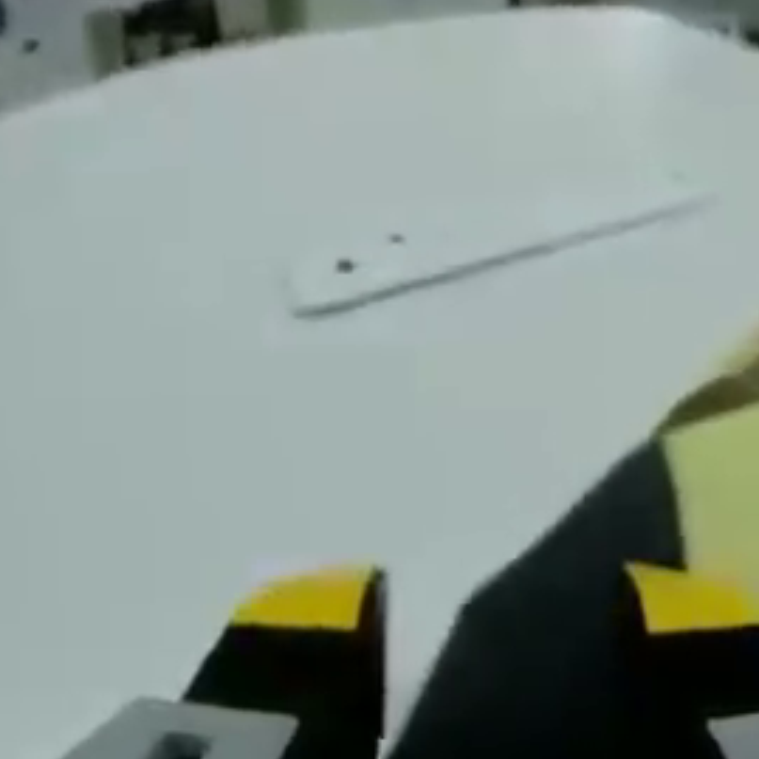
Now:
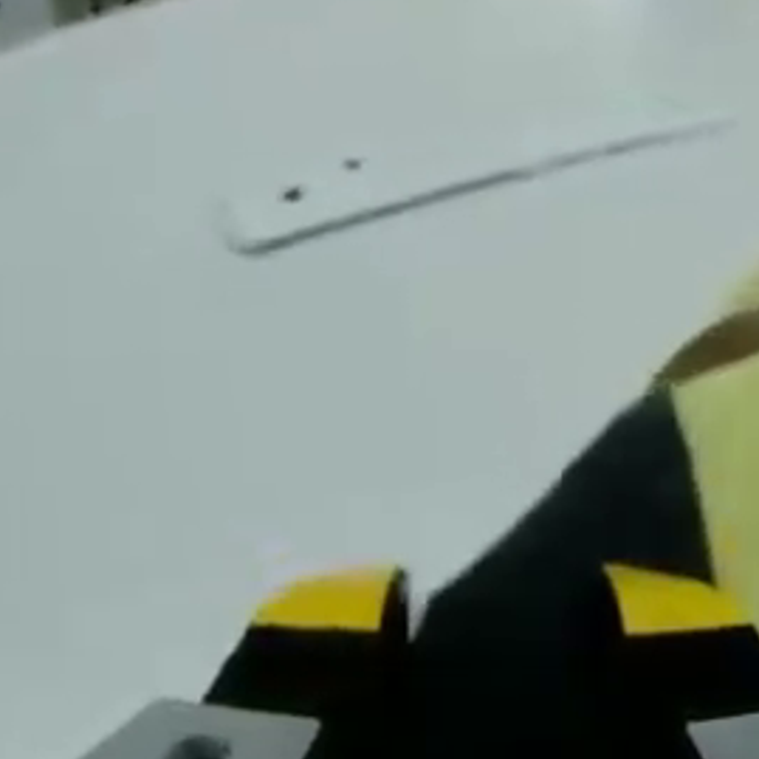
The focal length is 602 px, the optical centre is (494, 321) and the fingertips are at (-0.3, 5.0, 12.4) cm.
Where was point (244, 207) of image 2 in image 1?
[296, 275]
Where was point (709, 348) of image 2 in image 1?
[701, 403]
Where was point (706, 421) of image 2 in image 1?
[692, 466]
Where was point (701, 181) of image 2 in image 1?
[708, 254]
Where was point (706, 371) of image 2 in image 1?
[694, 423]
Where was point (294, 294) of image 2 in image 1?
[335, 359]
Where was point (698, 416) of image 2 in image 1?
[685, 461]
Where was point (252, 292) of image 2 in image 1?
[293, 354]
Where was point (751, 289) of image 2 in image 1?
[740, 352]
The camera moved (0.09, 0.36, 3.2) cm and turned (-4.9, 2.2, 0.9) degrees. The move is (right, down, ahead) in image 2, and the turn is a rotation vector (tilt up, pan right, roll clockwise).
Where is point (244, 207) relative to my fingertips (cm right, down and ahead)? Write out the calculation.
In image 1: (296, 275)
Lens distortion: too large to triangulate
Depth ≈ 24.1 cm
Right of the camera ≈ -10.8 cm
Down from the camera ≈ -5.0 cm
Offset = (right, down, depth) − fingertips = (-10.8, -5.0, 24.1) − (-0.3, 5.0, 12.4) = (-10.5, -10.0, 11.7) cm
Between the fingers? no
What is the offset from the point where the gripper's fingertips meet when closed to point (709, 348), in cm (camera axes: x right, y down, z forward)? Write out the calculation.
In image 1: (701, 403)
Lens distortion: small
Without the rotation = (701, 403) rotated by (4.9, -2.2, -0.9) degrees = (675, 347)
Parallax in x = 675 − 709 = -34 px
Pixels from centre = 675 − 494 = 181 px
Depth = (focal length × move right − pixels from centre × move ahead) ÷ parallax = (602 × 0.09 − 181 × 3.2) ÷ (-34) = (54.18 − 579.2) ÷ (-34) = -525.02 ÷ (-34) = 15.4 cm
Right of the camera ≈ 5.8 cm
Down from the camera ≈ 0.7 cm
Offset = (right, down, depth) − fingertips = (5.8, 0.7, 15.4) − (-0.3, 5.0, 12.4) = (6.1, -4.3, 3.0) cm
Between the fingers? no
